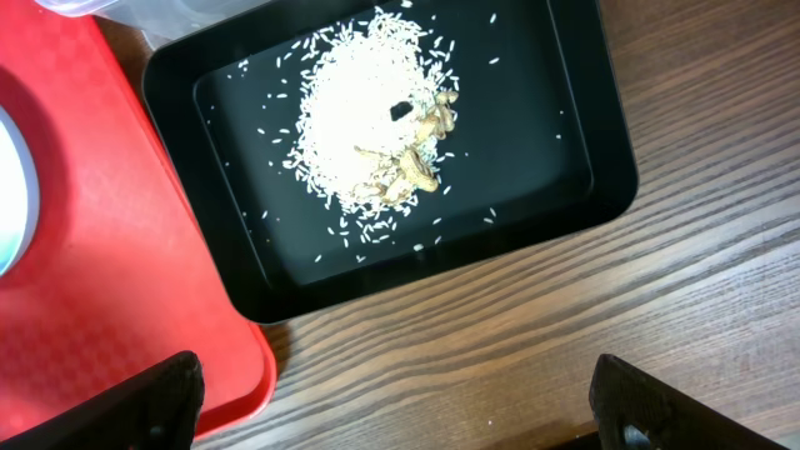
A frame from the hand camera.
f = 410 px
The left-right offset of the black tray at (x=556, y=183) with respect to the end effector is 110 mm to the right.
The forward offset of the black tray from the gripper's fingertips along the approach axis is 195 mm.
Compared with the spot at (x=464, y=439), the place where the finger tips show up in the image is higher.
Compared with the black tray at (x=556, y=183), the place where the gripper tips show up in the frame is lower.
